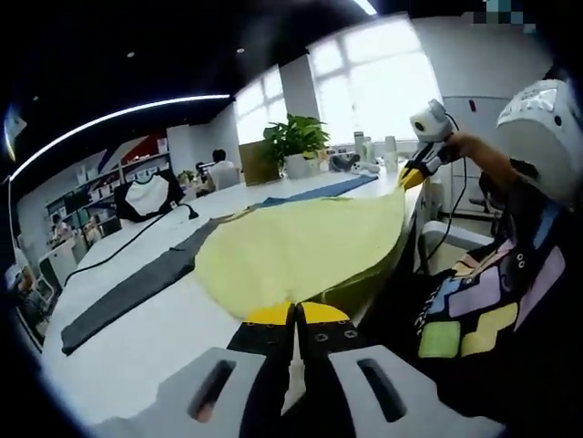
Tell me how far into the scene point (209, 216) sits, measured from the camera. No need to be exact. 56 centimeters
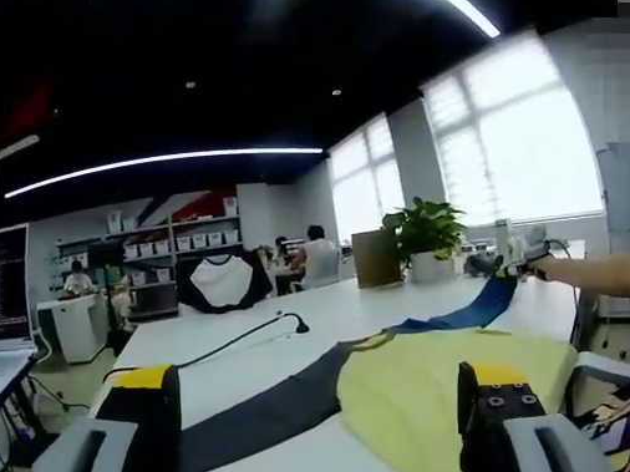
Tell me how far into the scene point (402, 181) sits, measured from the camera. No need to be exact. 318 centimeters
